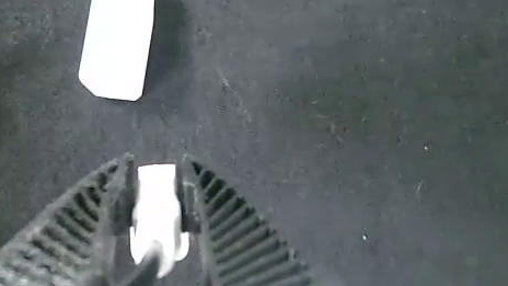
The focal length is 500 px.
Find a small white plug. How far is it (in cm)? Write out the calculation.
Pixel: (156, 225)
Endpoints: (133, 220), (181, 220)
Size in pixels = 181 - 133 = 48 px
Physical size ≈ 1.1 cm
Depth = focal length * physical size / size in pixels = 500 * 1.1 / 48 = 11.5 cm
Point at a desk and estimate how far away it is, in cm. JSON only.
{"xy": [370, 16], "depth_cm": 19.8}
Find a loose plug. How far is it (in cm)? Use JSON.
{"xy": [118, 39], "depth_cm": 19.3}
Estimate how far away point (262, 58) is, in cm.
20.2
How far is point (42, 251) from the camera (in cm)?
9.4
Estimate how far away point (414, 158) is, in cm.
19.0
